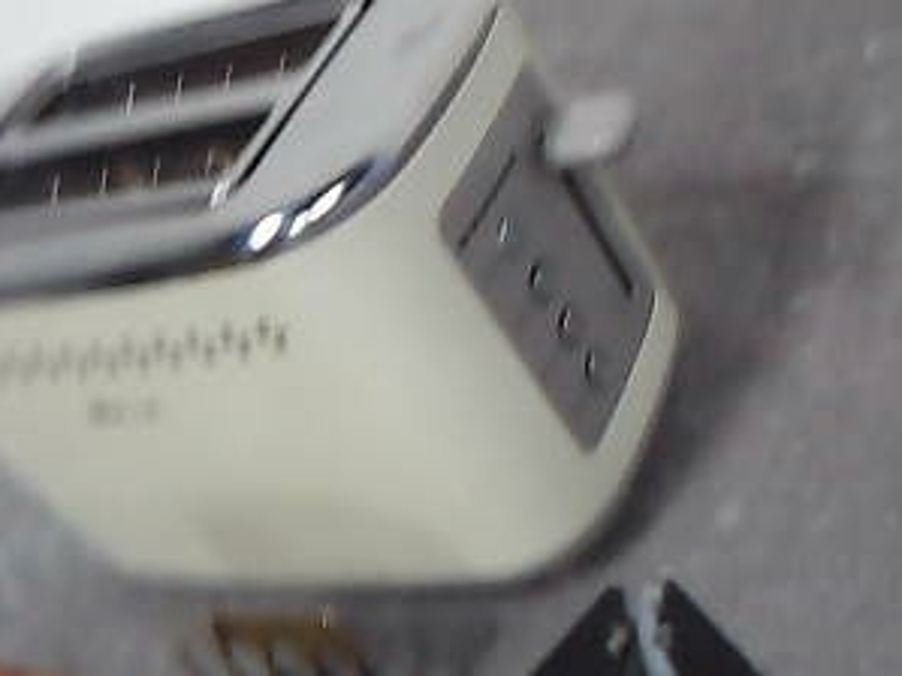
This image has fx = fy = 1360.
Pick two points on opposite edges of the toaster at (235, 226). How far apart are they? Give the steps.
True span ≈ 20.2 cm
Endpoints: (185, 24), (324, 580)
Span in pixels = √((324 − 185)² + (580 − 24)²) = 573 px
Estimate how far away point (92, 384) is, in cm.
42.9
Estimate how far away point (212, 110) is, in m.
0.42
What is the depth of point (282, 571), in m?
0.50
